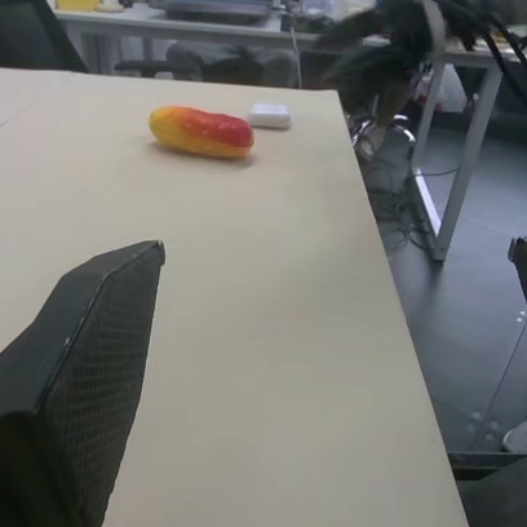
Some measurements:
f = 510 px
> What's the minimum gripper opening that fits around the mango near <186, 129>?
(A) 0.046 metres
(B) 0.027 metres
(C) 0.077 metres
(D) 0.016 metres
(A) 0.046 metres
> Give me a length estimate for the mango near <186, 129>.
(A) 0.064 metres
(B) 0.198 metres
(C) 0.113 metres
(C) 0.113 metres
